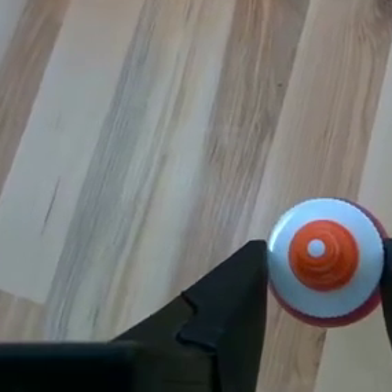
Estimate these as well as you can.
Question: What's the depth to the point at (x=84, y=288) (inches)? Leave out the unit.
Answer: 8.8

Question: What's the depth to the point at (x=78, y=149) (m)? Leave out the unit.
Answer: 0.239

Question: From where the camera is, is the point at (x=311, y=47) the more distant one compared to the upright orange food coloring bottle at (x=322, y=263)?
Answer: Yes

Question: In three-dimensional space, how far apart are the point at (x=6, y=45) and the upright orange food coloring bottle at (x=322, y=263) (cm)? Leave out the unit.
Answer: 23.6

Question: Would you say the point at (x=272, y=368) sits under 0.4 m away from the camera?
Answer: Yes

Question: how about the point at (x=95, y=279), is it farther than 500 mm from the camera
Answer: No

